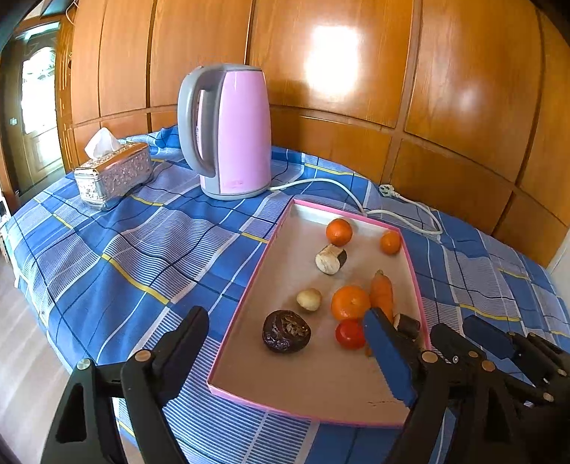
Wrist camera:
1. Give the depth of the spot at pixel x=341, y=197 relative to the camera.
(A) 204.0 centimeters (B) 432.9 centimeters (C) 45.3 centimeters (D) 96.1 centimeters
(C) 45.3 centimeters
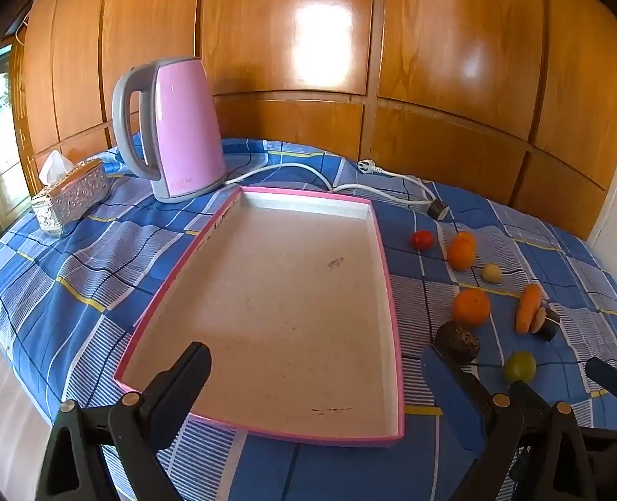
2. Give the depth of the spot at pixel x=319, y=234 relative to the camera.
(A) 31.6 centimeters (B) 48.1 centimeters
(A) 31.6 centimeters
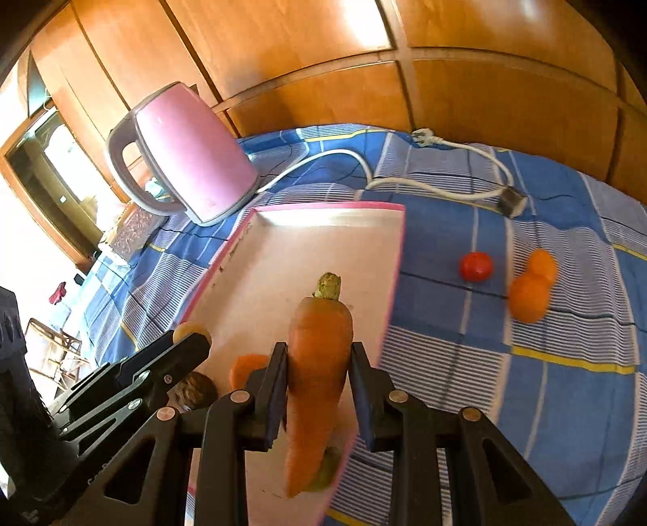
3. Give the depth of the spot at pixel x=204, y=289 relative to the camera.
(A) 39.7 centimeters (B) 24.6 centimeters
(B) 24.6 centimeters
